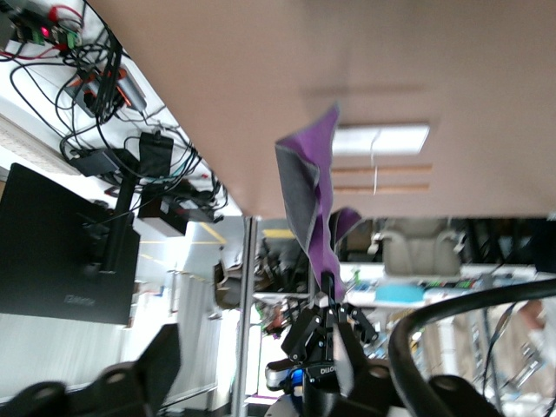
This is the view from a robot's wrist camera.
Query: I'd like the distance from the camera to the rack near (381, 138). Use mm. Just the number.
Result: 782
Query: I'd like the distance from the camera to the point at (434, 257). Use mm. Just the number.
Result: 1950
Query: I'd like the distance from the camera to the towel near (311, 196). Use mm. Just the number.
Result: 436
